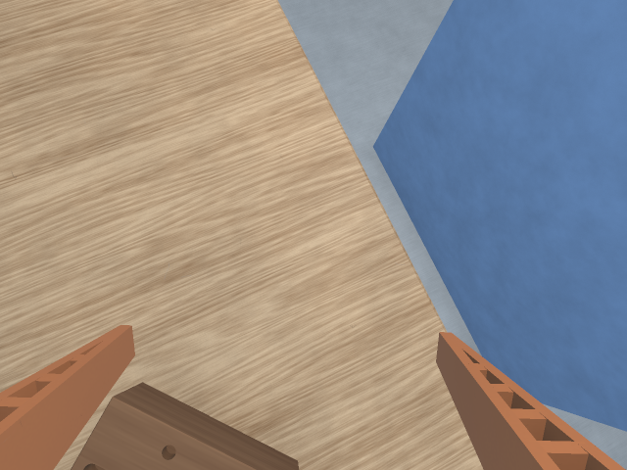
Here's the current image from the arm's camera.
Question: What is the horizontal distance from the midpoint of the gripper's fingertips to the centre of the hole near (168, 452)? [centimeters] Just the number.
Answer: 7.1

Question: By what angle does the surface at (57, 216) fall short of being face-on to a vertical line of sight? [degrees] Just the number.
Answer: 0

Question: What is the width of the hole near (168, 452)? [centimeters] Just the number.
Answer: 0.6

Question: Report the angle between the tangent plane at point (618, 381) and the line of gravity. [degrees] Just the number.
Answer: 0

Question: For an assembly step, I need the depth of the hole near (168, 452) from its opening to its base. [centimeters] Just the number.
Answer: 0.8

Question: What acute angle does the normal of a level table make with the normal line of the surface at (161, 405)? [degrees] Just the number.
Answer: 90

